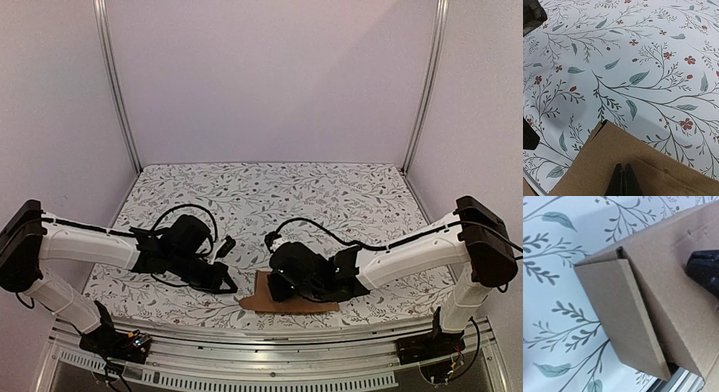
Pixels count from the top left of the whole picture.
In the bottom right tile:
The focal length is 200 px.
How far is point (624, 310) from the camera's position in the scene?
0.387 feet

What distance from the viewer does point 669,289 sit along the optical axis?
11.0cm

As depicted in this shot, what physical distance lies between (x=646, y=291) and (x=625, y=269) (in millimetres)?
16

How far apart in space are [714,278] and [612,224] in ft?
0.299

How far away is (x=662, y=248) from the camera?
115 millimetres

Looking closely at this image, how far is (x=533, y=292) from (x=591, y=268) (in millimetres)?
40

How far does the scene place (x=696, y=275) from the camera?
0.117m

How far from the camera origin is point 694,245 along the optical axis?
0.454 ft

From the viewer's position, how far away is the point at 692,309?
4.61 inches

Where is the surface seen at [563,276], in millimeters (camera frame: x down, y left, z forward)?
(-12, 39, 133)

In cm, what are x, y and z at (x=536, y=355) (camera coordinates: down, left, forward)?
(4.1, 5.5, 12.0)

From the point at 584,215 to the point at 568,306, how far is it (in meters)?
0.069

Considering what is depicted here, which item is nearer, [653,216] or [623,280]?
[623,280]

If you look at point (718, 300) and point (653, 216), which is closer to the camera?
point (718, 300)

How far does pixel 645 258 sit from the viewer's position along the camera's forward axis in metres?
0.106

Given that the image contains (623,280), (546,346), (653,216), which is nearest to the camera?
(623,280)

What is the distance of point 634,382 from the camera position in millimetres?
180
